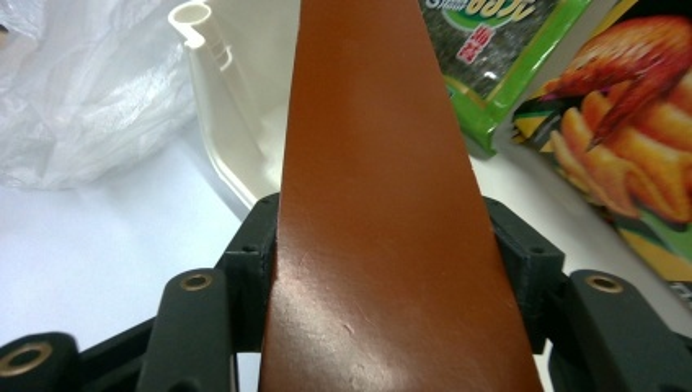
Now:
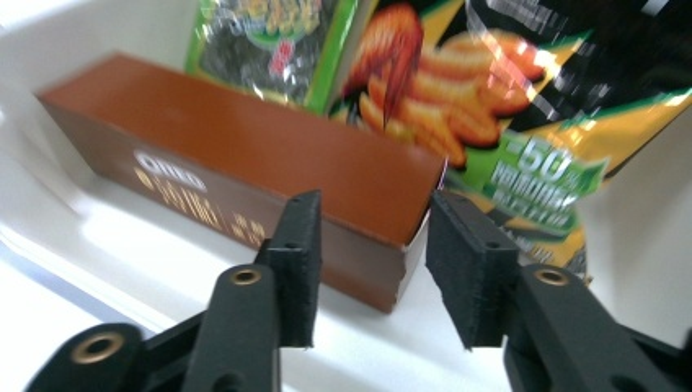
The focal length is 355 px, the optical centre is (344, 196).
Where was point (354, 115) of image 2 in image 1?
[552, 125]
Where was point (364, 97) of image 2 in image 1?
[574, 111]
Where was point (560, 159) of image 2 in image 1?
out of view
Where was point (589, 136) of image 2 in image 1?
out of view
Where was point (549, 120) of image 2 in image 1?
out of view
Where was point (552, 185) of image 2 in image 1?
out of view
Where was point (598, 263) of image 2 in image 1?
out of view
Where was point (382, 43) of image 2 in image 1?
[626, 56]
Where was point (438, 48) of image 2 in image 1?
out of view
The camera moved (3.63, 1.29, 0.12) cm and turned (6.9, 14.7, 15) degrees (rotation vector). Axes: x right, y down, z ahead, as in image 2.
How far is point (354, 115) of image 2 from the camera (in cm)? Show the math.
Same point in image 1: (552, 125)
Lens distortion: small
With the camera's turn undone = (552, 125) rotated by (-6.9, -14.7, -15) degrees = (425, 139)
Disparity in x = 425 - 354 = 71 px
Pixels from centre = 425 - 344 = 81 px
Depth = (focal length * move right - pixels from centre * move ahead) / disparity = (355 * 3.63 - 81 * 0.12) / 71 = (1288.65 - 9.72) / 71 = 1278.93 / 71 = 18.0 cm
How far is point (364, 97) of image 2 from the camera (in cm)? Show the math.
Same point in image 1: (574, 111)
Lens distortion: small
With the camera's turn undone = (574, 111) rotated by (-6.9, -14.7, -15) degrees = (438, 124)
Disparity in x = 438 - 364 = 74 px
Pixels from centre = 438 - 344 = 94 px
Depth = (focal length * move right - pixels from centre * move ahead) / disparity = (355 * 3.63 - 94 * 0.12) / 74 = (1288.65 - 11.28) / 74 = 1277.37 / 74 = 17.3 cm
